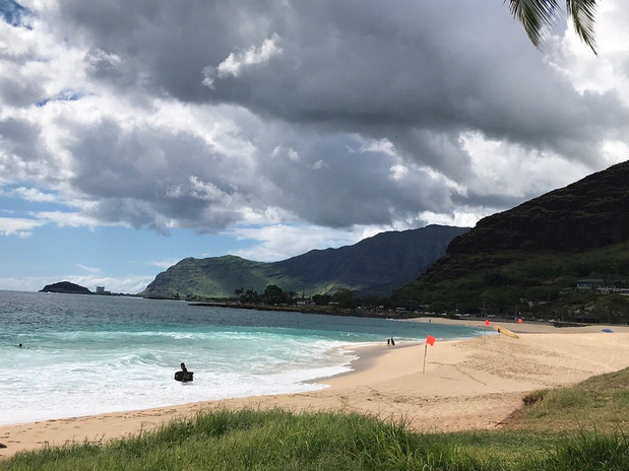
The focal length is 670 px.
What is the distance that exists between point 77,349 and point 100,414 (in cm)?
2270

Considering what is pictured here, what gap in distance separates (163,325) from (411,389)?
5943cm

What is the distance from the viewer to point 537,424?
35.1ft

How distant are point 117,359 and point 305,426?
2536 cm

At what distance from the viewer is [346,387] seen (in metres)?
22.2

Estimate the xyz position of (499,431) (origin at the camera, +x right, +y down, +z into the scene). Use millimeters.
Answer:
(2757, 2905, 10003)

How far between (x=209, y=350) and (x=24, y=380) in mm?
17155

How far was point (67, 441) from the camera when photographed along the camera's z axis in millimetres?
12458

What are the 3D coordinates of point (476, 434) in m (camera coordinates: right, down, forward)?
(2.30, 2.81, 9.55)

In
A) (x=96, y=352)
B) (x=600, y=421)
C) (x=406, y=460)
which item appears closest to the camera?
(x=406, y=460)

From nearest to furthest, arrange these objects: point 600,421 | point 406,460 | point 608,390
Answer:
point 406,460 → point 600,421 → point 608,390

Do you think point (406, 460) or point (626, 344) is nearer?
point (406, 460)

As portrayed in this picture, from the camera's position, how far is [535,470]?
6.40 meters

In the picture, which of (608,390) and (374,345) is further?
(374,345)

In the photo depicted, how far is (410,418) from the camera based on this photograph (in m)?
14.2

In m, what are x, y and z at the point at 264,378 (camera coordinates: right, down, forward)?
(-1.89, 5.46, 26.18)

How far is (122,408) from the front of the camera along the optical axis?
58.7 feet

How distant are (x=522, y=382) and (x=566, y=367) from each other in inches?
253

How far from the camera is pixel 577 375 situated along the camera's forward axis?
25.8 m

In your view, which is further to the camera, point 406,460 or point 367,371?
point 367,371

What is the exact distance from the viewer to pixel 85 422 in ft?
49.4

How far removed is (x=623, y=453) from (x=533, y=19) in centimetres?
915

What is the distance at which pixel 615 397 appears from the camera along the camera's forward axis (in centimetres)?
1203
